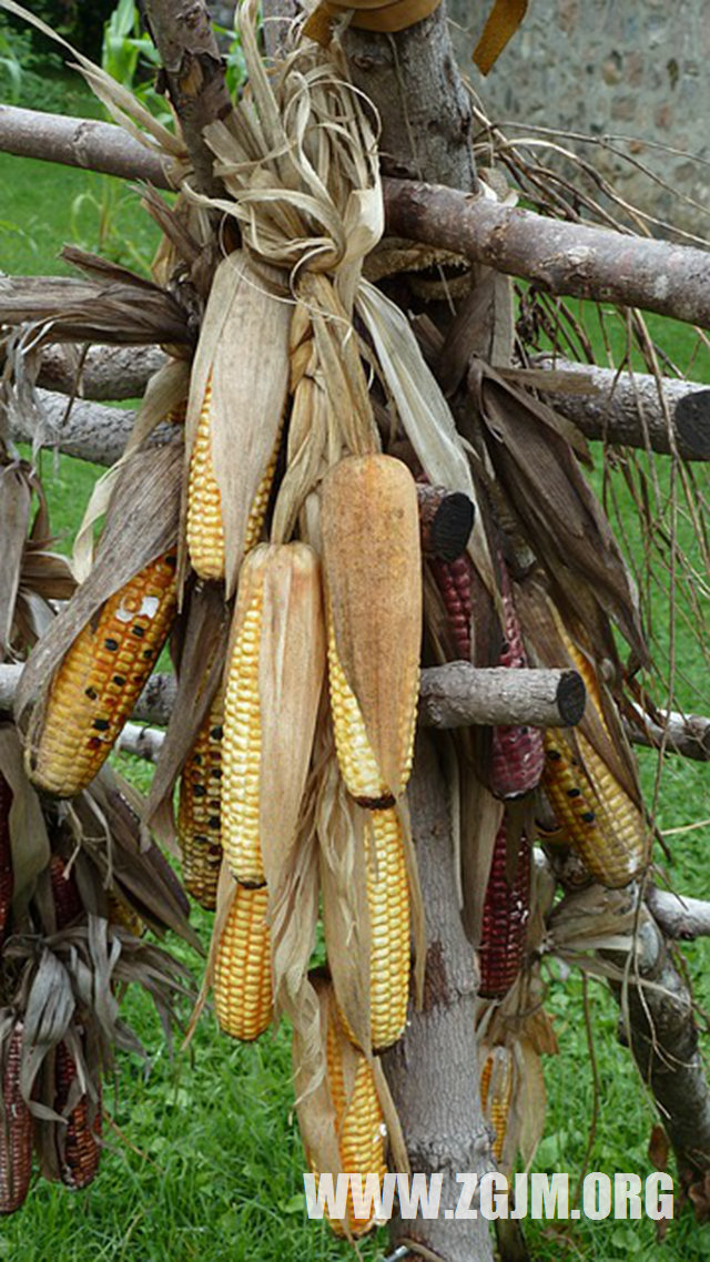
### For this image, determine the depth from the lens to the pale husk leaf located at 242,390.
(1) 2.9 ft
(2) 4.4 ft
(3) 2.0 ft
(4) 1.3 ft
(2)

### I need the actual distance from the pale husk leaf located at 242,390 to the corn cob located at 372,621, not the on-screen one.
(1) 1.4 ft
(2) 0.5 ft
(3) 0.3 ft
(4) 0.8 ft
(2)

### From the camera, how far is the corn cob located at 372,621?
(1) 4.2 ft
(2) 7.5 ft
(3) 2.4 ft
(1)

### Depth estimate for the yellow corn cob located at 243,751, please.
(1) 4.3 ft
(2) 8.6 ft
(1)

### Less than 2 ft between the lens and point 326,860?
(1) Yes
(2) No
(2)

